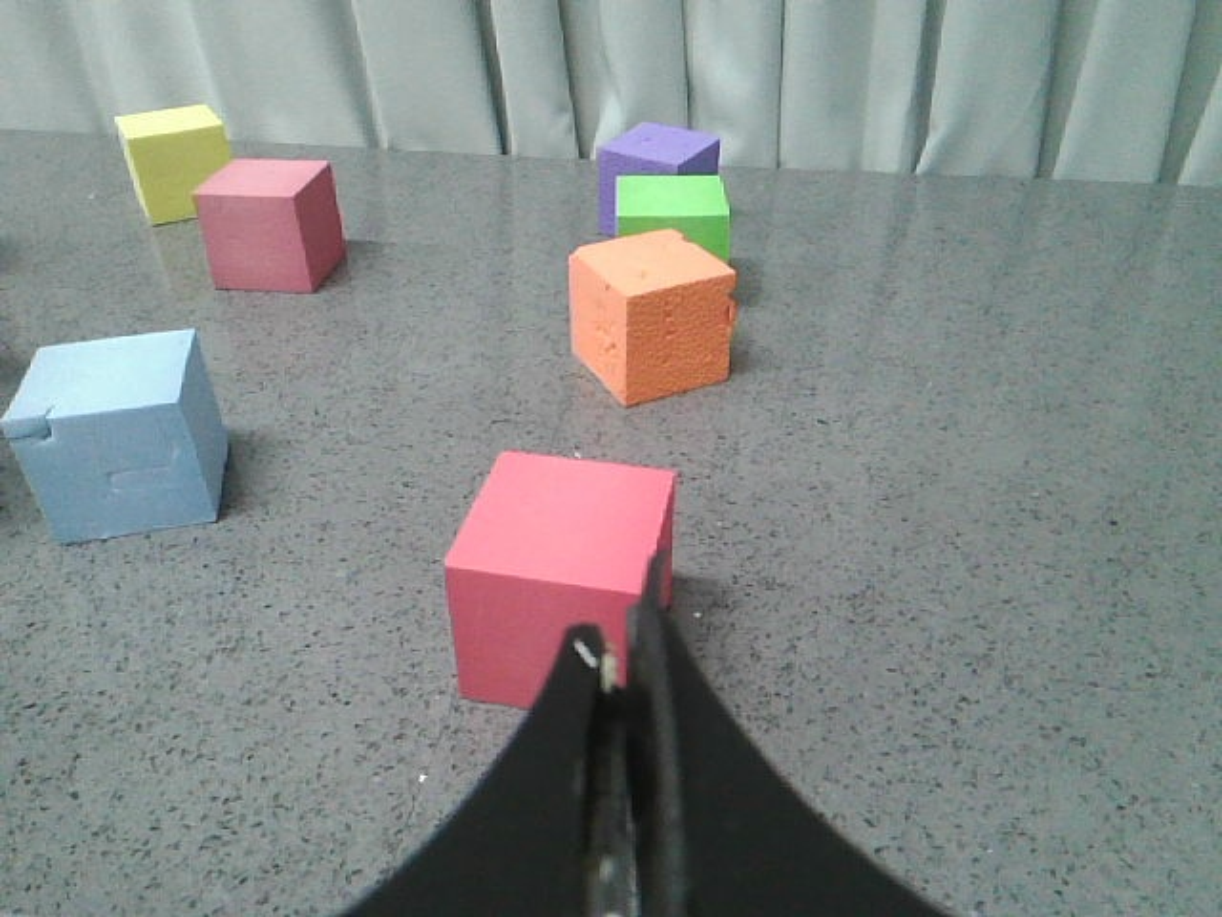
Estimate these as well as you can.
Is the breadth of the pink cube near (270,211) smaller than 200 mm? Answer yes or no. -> Yes
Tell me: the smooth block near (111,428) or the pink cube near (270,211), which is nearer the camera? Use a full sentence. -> Measured from the camera, the closer of the smooth block near (111,428) and the pink cube near (270,211) is the smooth block.
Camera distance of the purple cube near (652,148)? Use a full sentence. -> The distance from the camera to the purple cube near (652,148) comes out to 600 mm.
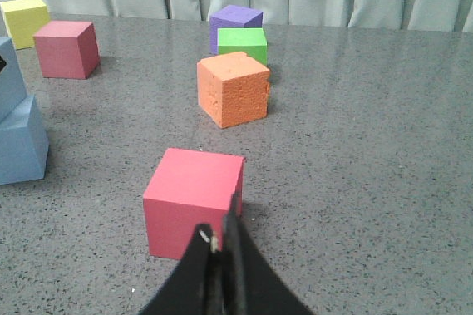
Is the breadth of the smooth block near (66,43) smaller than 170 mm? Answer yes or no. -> Yes
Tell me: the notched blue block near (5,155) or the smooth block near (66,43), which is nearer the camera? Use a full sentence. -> Measured from the camera, the closer of the notched blue block near (5,155) and the smooth block near (66,43) is the notched blue block.
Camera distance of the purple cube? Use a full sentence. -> The distance from the camera to the purple cube comes out to 599 mm.
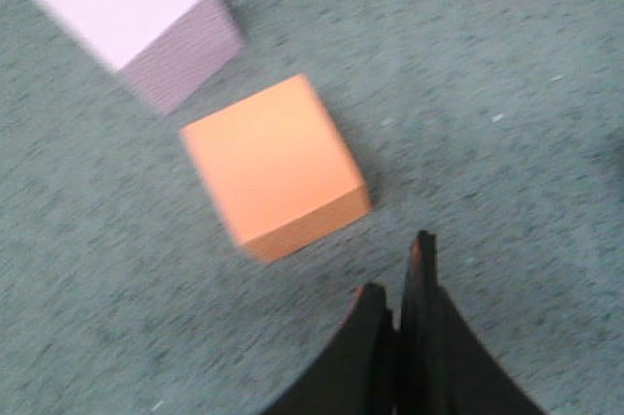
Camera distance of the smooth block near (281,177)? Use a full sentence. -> The distance from the camera to the smooth block near (281,177) comes out to 288 mm.
